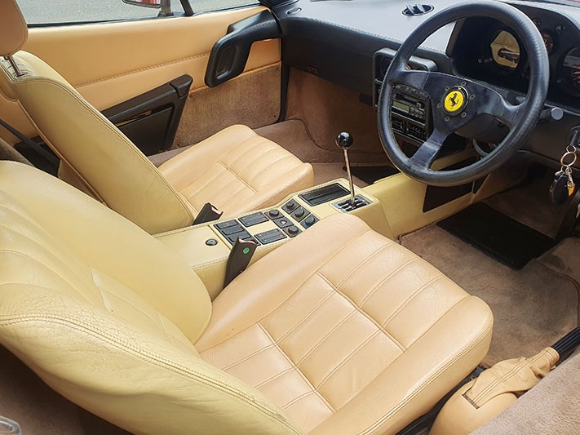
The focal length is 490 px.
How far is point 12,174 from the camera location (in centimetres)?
82

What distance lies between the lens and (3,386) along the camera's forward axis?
1.76ft

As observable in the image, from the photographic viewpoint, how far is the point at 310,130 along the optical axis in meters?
2.54

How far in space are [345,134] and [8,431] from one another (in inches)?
46.9

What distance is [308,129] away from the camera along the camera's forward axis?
8.33ft

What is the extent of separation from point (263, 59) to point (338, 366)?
1677 mm

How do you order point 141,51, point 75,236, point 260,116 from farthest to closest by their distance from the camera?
point 260,116
point 141,51
point 75,236

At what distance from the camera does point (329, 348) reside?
107cm

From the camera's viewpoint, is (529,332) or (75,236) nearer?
(75,236)

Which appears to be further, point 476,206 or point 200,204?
point 476,206

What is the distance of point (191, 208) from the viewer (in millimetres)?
1651

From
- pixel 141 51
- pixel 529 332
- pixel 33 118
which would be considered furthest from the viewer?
pixel 141 51

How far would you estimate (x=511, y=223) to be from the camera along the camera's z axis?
199cm

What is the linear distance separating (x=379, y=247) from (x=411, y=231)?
0.72 m

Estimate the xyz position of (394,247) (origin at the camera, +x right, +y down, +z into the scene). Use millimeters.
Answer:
(266, 77, 1243)

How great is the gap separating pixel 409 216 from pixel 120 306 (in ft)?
4.17

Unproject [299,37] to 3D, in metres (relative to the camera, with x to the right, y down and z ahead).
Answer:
(0.04, -0.80, 2.19)

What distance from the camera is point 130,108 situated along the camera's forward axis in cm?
194

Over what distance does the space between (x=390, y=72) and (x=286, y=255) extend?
0.61 metres

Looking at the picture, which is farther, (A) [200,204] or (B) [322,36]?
(B) [322,36]

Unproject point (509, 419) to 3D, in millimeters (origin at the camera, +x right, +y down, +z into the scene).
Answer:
(356, 329, 791)

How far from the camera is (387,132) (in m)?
1.37

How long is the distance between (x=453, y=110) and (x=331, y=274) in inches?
21.1
